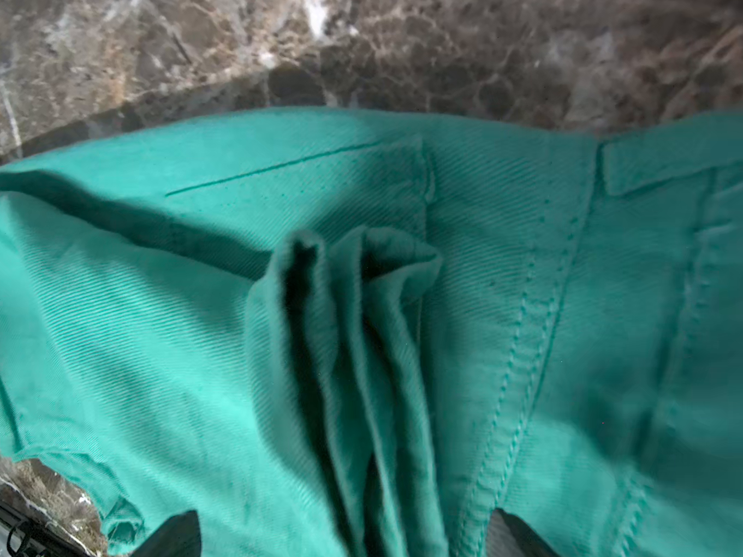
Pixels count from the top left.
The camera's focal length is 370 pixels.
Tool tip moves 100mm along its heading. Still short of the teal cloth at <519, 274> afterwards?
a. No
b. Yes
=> a. No
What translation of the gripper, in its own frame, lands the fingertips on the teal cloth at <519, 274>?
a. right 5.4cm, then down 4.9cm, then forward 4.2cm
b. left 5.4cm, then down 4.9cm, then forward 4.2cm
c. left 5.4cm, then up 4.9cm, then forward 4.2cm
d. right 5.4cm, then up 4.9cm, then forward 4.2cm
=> d. right 5.4cm, then up 4.9cm, then forward 4.2cm
